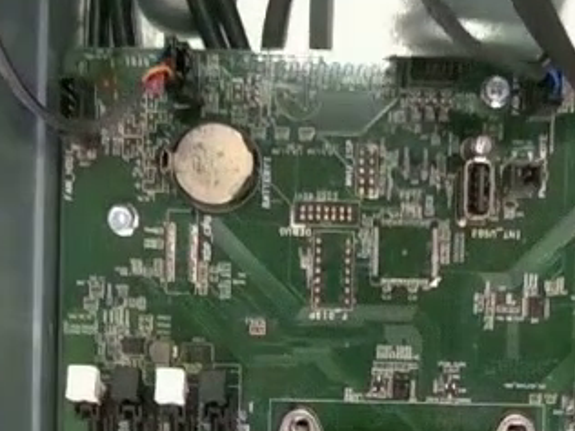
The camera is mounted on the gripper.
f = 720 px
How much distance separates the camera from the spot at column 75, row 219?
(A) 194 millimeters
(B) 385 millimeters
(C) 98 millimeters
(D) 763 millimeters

A

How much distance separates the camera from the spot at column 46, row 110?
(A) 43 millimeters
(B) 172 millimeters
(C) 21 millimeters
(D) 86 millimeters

B

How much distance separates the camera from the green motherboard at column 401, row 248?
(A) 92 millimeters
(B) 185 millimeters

B

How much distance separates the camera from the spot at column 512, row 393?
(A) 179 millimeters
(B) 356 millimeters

A

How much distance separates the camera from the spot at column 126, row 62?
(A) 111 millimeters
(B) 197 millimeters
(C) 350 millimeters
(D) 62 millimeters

B

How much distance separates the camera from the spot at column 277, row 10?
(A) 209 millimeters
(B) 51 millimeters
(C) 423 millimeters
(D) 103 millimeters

A

